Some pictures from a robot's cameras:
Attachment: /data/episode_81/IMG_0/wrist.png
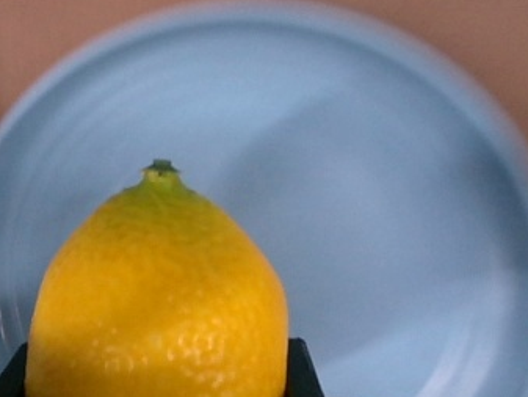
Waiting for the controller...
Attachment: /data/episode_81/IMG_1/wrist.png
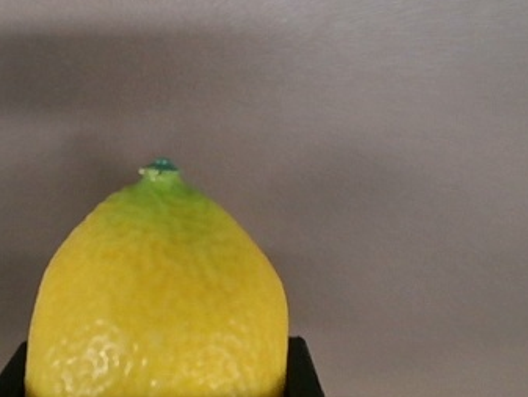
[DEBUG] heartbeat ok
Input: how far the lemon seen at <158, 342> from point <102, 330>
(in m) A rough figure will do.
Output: ~0.01 metres
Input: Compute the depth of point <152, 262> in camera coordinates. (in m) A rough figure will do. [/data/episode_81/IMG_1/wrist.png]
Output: ~0.12 metres
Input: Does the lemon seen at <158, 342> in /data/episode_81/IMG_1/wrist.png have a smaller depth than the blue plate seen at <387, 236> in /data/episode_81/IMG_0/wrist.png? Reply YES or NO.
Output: YES
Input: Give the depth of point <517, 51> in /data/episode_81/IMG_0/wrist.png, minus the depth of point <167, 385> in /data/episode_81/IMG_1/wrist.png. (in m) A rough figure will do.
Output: 0.09 metres
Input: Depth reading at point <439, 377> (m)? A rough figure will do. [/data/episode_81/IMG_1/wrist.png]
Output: ~0.22 metres
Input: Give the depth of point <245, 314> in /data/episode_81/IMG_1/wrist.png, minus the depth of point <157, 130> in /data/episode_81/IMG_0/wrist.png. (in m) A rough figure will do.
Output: -0.08 metres
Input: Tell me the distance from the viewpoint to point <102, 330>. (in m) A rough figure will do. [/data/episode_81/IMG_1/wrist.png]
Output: ~0.11 metres
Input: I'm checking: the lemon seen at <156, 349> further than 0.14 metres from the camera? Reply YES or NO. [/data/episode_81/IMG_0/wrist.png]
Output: NO
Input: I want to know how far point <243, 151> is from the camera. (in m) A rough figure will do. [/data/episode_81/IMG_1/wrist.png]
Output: ~0.20 metres
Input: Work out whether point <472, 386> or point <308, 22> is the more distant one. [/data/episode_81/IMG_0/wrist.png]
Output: point <472, 386>
